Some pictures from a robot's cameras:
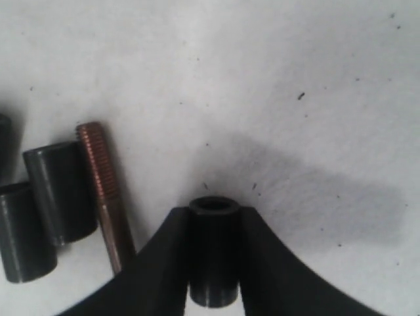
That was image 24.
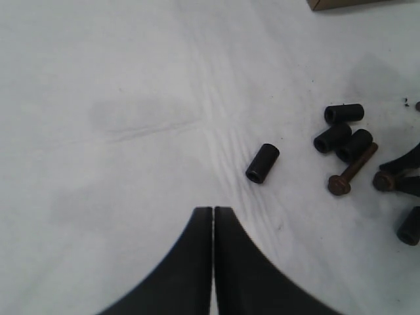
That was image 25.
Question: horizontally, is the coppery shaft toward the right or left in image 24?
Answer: Left.

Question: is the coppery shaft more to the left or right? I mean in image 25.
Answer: Right.

